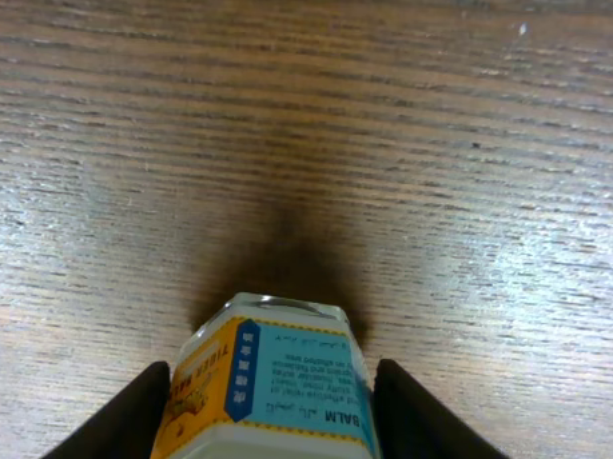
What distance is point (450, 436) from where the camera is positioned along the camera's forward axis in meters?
0.063

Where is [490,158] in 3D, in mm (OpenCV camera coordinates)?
(32, -13, 78)

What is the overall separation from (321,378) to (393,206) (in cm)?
3.4

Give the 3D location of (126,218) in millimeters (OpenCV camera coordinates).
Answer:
(-36, -2, 84)

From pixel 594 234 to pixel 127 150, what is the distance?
0.089 m

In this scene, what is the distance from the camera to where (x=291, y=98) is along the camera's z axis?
0.235 ft

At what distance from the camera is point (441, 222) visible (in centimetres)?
8.5

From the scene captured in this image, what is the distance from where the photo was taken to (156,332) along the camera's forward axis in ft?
0.332

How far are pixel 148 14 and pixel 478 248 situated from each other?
2.86 inches

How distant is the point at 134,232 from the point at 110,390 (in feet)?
0.178

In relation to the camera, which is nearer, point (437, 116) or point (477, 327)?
point (437, 116)

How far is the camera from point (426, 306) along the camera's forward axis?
3.78 inches

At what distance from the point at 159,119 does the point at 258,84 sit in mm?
18

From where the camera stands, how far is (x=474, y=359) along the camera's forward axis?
0.105 m

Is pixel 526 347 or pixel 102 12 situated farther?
pixel 526 347

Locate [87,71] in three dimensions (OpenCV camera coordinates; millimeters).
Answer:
(-36, -26, 69)

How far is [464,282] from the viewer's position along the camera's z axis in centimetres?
9.3

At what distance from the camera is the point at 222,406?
0.070 metres

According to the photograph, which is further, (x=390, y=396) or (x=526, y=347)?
(x=526, y=347)

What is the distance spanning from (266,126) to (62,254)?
0.053 metres

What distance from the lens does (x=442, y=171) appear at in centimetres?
7.9
